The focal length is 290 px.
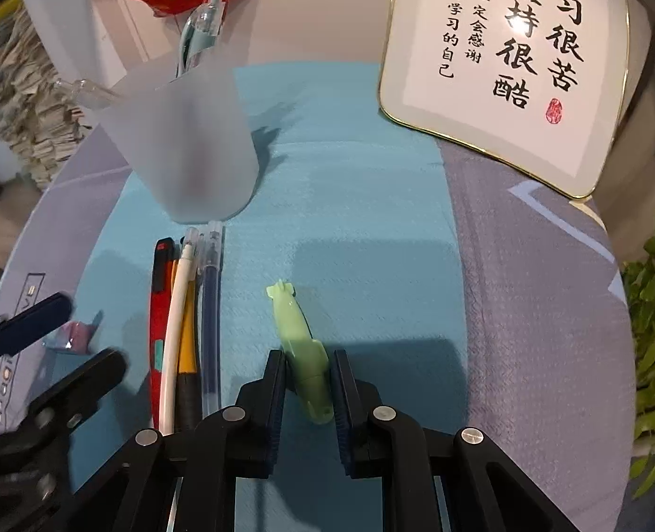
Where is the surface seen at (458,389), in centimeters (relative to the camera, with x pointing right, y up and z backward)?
(6.1, -5.6, -11.5)

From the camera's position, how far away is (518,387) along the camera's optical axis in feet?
0.367

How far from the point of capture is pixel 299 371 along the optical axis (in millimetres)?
119

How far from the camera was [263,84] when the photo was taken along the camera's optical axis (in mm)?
262

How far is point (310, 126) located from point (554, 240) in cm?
19.8

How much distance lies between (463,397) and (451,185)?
0.129m

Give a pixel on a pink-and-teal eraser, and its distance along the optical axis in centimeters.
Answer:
[74,336], 12.6 centimeters

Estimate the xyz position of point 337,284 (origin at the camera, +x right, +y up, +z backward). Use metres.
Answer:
(0.005, -0.009, -0.145)

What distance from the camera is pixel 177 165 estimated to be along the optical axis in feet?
0.411

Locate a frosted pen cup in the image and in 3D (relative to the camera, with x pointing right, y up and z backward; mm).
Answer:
[190,146], at (-64, 58, -119)

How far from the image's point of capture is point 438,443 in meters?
0.069

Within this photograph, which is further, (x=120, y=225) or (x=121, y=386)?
(x=120, y=225)

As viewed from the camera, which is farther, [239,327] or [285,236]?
[285,236]

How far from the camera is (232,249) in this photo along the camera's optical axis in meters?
0.159

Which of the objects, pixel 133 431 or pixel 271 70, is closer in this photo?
pixel 133 431

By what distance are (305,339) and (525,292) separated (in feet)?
0.407

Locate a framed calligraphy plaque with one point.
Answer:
[512, 65]

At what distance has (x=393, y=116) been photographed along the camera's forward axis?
0.666 ft

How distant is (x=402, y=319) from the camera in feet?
0.440

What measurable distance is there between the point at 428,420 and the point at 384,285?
0.225 feet
